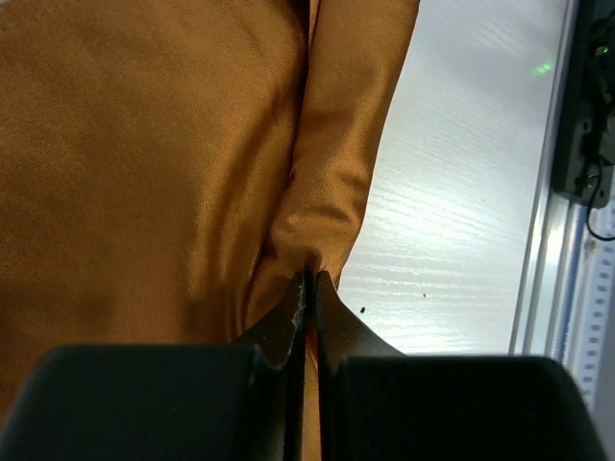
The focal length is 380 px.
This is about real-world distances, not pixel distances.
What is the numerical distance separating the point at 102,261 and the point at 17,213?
0.089 ft

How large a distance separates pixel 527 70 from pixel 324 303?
0.741 ft

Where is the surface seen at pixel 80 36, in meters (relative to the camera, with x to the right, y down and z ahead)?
(-0.073, -0.061, 0.117)

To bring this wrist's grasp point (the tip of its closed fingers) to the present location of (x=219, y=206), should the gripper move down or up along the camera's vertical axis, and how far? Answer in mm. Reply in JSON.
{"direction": "up", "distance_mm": 28}

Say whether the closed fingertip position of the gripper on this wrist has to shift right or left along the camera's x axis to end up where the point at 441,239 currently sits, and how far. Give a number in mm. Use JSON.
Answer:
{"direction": "right", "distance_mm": 73}

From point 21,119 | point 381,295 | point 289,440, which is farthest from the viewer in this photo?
point 381,295

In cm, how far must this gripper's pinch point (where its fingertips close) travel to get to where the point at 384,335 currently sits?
6.8

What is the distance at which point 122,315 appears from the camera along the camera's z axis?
0.418 ft

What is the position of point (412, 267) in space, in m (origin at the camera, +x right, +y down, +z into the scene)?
(0.053, 0.019, 0.200)

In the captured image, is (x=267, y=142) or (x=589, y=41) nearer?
(x=267, y=142)

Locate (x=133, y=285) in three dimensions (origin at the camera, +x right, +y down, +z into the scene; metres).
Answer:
(-0.061, 0.018, 0.128)

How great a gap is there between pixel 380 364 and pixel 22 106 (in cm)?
13.0

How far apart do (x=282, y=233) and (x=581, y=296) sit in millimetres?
264

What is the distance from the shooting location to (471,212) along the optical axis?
0.22 m

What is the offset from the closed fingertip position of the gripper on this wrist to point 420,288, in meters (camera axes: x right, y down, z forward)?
(0.060, 0.012, 0.055)

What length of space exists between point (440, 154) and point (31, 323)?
7.62 inches

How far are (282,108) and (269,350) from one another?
0.10m

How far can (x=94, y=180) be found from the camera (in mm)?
121

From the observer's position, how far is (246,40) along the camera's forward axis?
141 mm

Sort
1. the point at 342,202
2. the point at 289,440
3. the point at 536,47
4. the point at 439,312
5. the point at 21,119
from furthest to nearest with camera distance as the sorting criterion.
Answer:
the point at 536,47 > the point at 439,312 > the point at 342,202 > the point at 21,119 > the point at 289,440

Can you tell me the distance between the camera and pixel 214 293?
0.14 metres

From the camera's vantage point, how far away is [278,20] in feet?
0.48

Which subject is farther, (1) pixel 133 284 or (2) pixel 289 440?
(1) pixel 133 284

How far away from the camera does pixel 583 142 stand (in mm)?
261

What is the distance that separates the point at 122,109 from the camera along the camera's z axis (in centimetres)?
12.3

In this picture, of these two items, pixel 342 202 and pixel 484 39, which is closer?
pixel 342 202

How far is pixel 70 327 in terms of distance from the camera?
0.12 metres
